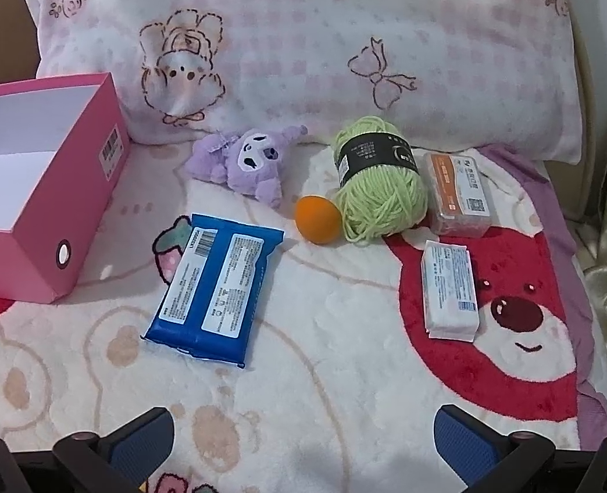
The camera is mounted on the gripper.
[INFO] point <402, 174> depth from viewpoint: 36.7 centimeters
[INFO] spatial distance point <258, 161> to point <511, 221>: 26.6 centimeters
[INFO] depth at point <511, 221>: 42.2 centimeters
